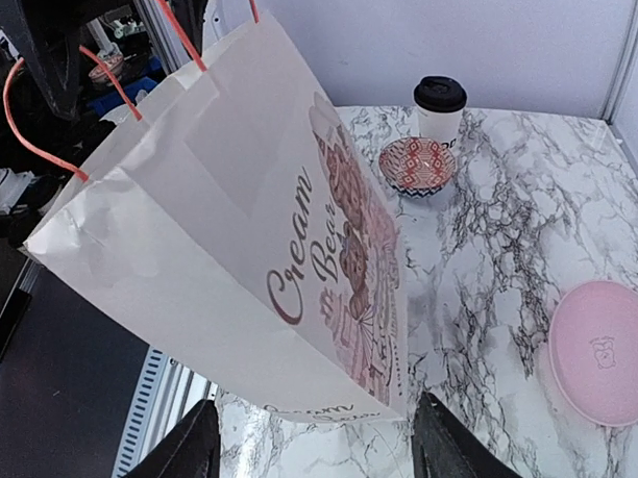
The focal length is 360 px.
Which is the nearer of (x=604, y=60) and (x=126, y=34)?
(x=604, y=60)

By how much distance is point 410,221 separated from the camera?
0.530 metres

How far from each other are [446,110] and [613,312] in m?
0.391

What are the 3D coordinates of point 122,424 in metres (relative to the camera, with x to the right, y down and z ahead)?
(-0.271, 0.258, 0.402)

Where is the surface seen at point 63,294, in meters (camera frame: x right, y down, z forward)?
(-0.482, 0.105, 0.555)

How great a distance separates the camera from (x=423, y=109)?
1.747 ft

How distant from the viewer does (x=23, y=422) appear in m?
0.407

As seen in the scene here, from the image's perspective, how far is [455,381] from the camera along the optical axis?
14.99 inches

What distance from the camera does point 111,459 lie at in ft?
1.217

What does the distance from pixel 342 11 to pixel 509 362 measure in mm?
666

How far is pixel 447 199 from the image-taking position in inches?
21.39

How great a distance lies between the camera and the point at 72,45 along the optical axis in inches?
5.74

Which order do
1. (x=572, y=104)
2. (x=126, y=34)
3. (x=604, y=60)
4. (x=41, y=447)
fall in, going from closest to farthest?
(x=41, y=447) < (x=604, y=60) < (x=572, y=104) < (x=126, y=34)

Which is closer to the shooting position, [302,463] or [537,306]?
[302,463]

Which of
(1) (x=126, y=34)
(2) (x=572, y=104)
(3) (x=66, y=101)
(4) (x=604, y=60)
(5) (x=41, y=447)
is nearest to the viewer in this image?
(3) (x=66, y=101)

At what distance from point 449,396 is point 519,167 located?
1.358 ft

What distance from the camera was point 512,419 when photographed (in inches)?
13.35

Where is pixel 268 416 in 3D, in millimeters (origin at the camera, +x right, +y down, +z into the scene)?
(-59, 211, 391)

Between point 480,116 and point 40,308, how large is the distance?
95.7 centimetres

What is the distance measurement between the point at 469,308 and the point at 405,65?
20.45 inches

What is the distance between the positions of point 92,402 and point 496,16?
3.183ft

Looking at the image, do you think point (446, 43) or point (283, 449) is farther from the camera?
point (446, 43)

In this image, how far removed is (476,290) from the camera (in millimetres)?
446
